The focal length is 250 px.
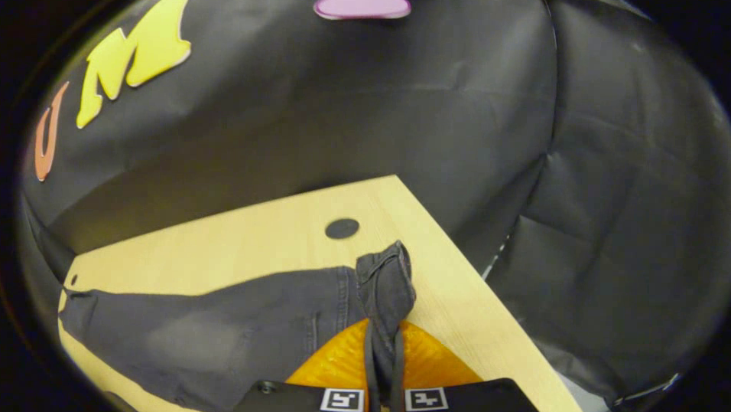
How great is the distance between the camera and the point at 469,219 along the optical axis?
0.560 m

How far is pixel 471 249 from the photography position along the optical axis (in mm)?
655

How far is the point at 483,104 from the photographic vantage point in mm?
422

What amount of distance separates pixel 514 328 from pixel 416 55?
19.37 inches

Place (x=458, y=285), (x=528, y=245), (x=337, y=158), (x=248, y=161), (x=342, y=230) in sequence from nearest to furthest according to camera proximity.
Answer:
(x=458, y=285) < (x=342, y=230) < (x=248, y=161) < (x=337, y=158) < (x=528, y=245)

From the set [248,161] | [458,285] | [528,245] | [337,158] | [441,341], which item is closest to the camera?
[441,341]

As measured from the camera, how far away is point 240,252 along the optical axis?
0.340 meters

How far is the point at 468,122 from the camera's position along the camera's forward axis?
0.448 metres

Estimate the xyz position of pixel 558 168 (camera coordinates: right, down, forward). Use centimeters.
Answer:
(48.5, -12.2, 46.5)

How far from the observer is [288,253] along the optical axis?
326 millimetres

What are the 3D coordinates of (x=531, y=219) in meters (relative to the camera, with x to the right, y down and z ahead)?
(0.482, 0.036, 0.585)

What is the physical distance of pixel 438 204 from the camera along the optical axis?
53.7cm

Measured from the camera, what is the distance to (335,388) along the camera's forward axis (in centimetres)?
6.2

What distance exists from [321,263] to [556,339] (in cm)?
92.3

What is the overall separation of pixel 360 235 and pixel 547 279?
658mm

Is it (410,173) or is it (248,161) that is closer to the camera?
(248,161)

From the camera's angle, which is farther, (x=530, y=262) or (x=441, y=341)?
(x=530, y=262)

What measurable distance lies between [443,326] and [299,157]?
394mm

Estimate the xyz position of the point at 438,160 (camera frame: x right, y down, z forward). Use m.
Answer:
(0.155, -0.113, 0.495)

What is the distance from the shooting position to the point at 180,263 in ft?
1.072

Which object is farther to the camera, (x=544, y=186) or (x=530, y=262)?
(x=530, y=262)

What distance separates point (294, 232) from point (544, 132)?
60.3 cm

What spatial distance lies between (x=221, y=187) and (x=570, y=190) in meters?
0.811
